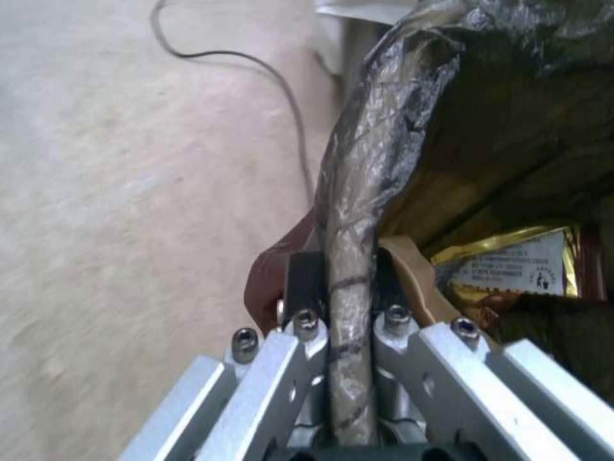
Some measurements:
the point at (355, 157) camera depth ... 10.9 cm
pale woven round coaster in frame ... No
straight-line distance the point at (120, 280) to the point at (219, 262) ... 13.7 cm
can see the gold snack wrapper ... Yes
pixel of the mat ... No mat visible
